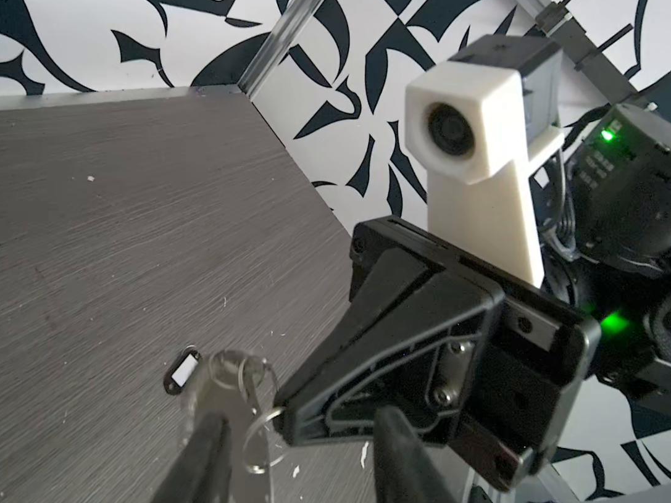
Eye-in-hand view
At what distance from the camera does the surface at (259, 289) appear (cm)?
56.5
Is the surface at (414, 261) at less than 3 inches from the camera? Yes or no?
No.
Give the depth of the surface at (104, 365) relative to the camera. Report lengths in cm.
38.2
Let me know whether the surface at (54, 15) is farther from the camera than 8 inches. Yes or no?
Yes.
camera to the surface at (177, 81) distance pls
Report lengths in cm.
67.8
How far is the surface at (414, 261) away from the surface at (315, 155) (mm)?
699
